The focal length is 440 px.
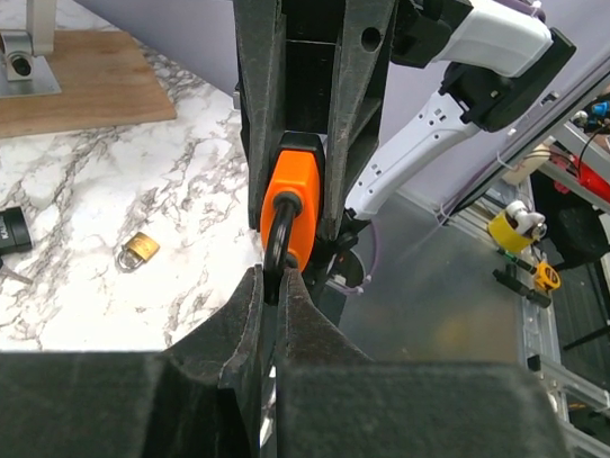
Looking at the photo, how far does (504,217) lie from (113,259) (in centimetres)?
81.5

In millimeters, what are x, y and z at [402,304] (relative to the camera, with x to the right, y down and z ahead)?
(168, 130, 769)

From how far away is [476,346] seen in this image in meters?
0.793

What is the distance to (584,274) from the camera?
269.8 centimetres

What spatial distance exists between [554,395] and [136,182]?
2.655 ft

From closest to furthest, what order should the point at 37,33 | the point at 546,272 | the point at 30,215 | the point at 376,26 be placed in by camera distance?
the point at 376,26, the point at 30,215, the point at 37,33, the point at 546,272

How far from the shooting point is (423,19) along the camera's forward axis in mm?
288

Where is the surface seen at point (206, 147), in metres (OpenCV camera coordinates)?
(-0.173, -0.143, 0.770)

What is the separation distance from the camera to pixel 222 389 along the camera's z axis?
45 millimetres

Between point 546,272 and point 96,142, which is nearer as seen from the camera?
point 96,142

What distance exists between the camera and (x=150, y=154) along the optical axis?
0.706 metres

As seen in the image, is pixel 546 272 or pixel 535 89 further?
pixel 546 272

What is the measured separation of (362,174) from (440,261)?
0.366 meters

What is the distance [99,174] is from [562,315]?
2447mm

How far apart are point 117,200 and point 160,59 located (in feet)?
1.188

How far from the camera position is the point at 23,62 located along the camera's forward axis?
2.052 feet

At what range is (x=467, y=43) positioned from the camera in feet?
1.239

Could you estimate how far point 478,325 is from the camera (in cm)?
82.4

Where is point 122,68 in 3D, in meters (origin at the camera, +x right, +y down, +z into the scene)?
(-0.326, -0.286, 0.768)

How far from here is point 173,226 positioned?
2.138 ft

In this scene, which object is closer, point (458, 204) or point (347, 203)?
point (347, 203)

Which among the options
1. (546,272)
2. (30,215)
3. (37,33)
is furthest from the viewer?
(546,272)

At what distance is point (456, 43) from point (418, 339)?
1.663 ft
